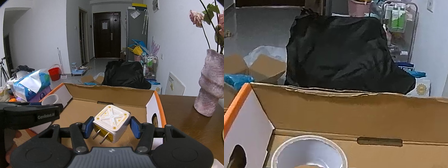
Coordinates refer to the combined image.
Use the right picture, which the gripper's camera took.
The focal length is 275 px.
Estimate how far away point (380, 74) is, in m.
1.242
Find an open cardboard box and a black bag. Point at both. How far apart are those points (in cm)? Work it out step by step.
Open cardboard box: at (371, 116), depth ~ 31.7 cm
Black bag: at (341, 54), depth ~ 130.0 cm
Gap in the image plane ~ 27.9 cm
Depth gap = 130.0 - 31.7 = 98.3 cm
Distance = sqrt(gap in the image plane**2 + depth gap**2) = sqrt(27.9**2 + 98.3**2) = 102.2 cm
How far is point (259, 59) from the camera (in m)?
1.810
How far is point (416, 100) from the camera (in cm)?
30.0
